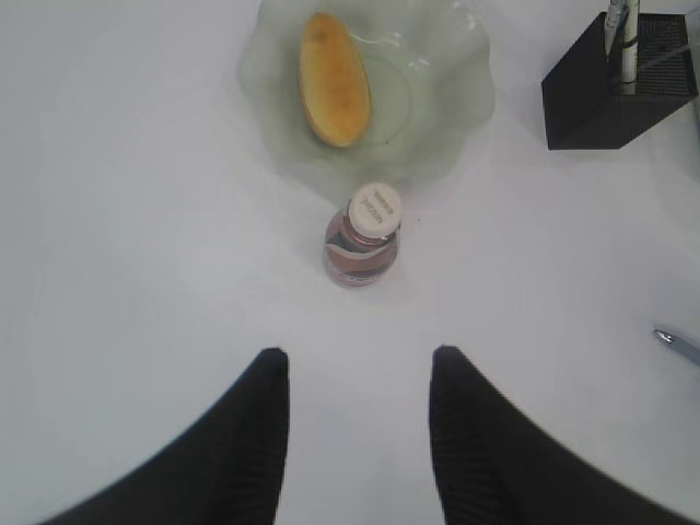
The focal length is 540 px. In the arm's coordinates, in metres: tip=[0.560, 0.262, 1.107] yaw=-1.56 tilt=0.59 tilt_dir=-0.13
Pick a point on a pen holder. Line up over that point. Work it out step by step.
Pen holder: pixel (588, 115)
Where the gripper would land: (316, 370)
Error right in the picture ≈ 0.217 m
Error up in the picture ≈ 0.207 m
Picture right, in the arm's axes = (cos(yaw), sin(yaw)) = (cos(-1.56), sin(-1.56)) = (0.011, -1.000)
Picture up, in the arm's axes = (-sin(yaw), cos(yaw)) = (1.000, 0.011)
Move = error right * picture right + error up * picture up = 0.217 * (0.011, -1.000) + 0.207 * (1.000, 0.011) = (0.209, -0.215) m
New position = tip + move = (0.560, 0.262) + (0.209, -0.215) = (0.769, 0.047) m
Length of the move = sqrt(0.209^2 + (-0.215)^2) = 0.300 m
Already lined up (within 0.02 m)? 0.300 >= 0.02, so no
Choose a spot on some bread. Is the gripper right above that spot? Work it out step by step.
Bread: pixel (334, 88)
Where the gripper would land: (316, 370)
Error right in the picture ≈ 0.008 m
Error up in the picture ≈ 0.226 m
Picture right, in the arm's axes = (cos(yaw), sin(yaw)) = (cos(-1.56), sin(-1.56)) = (0.011, -1.000)
Picture up, in the arm's axes = (-sin(yaw), cos(yaw)) = (1.000, 0.011)
Move = error right * picture right + error up * picture up = 0.008 * (0.011, -1.000) + 0.226 * (1.000, 0.011) = (0.226, -0.006) m
New position = tip + move = (0.560, 0.262) + (0.226, -0.006) = (0.786, 0.256) m
Length of the move = sqrt(0.226^2 + (-0.006)^2) = 0.226 m
Lined up (within 0.02 m)? 0.226 >= 0.02, so no
